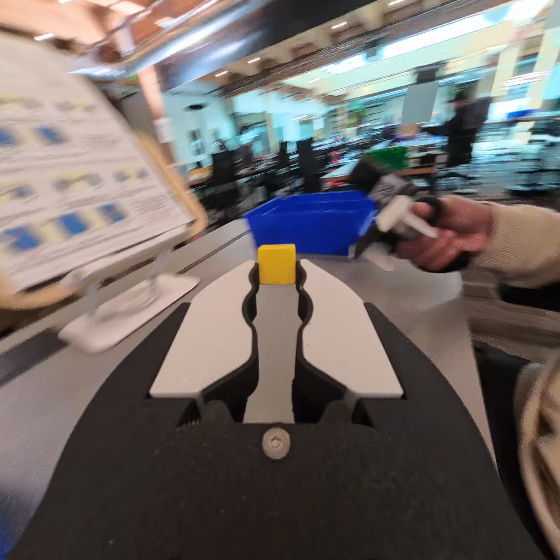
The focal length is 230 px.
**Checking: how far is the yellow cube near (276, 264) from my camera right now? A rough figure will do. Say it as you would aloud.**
one hundred twenty-seven millimetres

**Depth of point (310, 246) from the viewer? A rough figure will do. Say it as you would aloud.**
five hundred fifty-eight millimetres

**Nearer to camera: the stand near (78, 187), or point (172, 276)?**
the stand near (78, 187)

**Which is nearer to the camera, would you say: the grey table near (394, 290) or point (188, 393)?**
point (188, 393)

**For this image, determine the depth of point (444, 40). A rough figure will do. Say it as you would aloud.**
four thousand two hundred fifty-five millimetres

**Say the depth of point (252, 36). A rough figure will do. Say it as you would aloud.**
three thousand seven hundred thirty-five millimetres

